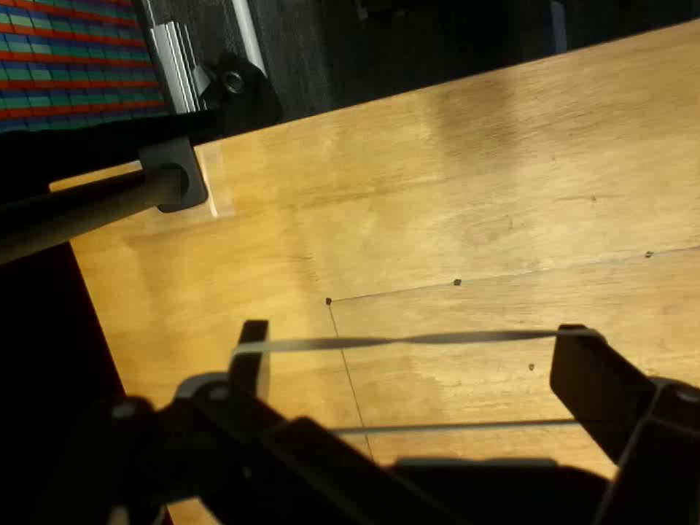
Q1. Estimate the true distance between the point at <322, 195> and the point at <154, 57>. (in cm) Leave out the unit.
A1. 88.1

Q2. How far away does the point at <98, 246> sit from the point where this was shot (cm)? Leave out the unit.
A2. 46.4

Q3. Compared with the point at <322, 195>, is the point at <438, 51> farther from the camera?
A3. yes

Q4. Tell me the distance from the viewpoint to the point at <160, 216>. (in cm) Leave out the unit.
A4. 44.3

Q5. Is the point at <348, 59> in front of the point at <423, 329>, as seen from the camera?
A5. no

Q6. The point at <154, 57> is how far from the camera (cm)? Leave out the unit.
A6. 110.3

Q7. Quick check: how far is the point at <98, 246> from the point at <438, 51> (cm)? Leave out the unit.
A7. 81.1

